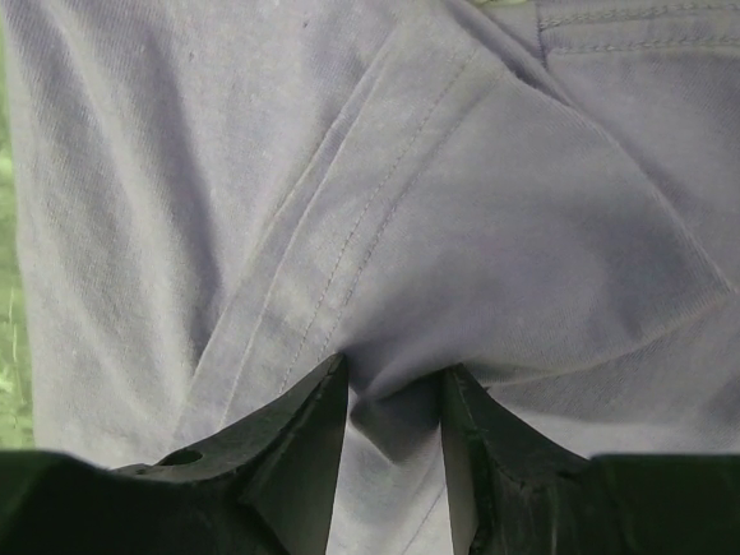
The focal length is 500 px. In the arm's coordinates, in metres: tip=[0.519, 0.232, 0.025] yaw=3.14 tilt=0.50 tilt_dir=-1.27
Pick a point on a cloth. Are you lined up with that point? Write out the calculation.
Cloth: pixel (545, 194)
Going straight down, the gripper lands at: (391, 365)
Error right in the picture ≈ 0.039 m
Error up in the picture ≈ 0.053 m
Picture right, in the arm's axes = (cos(yaw), sin(yaw)) = (cos(3.14), sin(3.14)) = (-1.000, 0.002)
Picture up, in the arm's axes = (-sin(yaw), cos(yaw)) = (-0.002, -1.000)
Move = error right × picture right + error up × picture up = 0.039 × (-1.000, 0.002) + 0.053 × (-0.002, -1.000) = (-0.039, -0.053) m
New position = tip + move = (0.519, 0.232) + (-0.039, -0.053) = (0.480, 0.179) m
Distance to move = √((-0.039)² + (-0.053)²) = 0.066 m
Lined up (within 0.02 m)? 0.066 ≥ 0.02, so no
